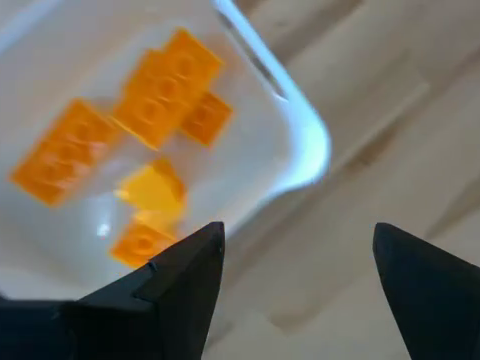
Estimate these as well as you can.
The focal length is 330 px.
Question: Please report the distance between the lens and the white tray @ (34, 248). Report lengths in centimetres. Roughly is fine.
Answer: Roughly 23 centimeters.

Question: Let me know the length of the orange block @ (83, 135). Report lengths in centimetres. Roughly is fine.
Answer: Roughly 7 centimeters.

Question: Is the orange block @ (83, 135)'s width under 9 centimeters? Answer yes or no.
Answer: Yes.

